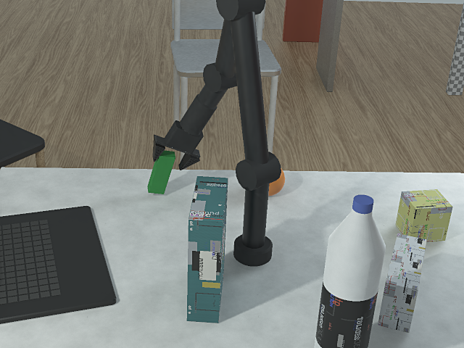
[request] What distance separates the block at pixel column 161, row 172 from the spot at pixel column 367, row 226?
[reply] 0.65 m
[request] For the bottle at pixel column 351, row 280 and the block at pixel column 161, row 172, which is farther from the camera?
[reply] the block
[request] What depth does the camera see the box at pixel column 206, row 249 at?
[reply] 1.18 m
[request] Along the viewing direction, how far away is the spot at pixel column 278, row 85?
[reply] 4.02 m
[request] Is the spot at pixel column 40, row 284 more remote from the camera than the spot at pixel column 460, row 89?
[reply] nope
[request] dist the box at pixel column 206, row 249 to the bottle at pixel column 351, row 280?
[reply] 0.25 m
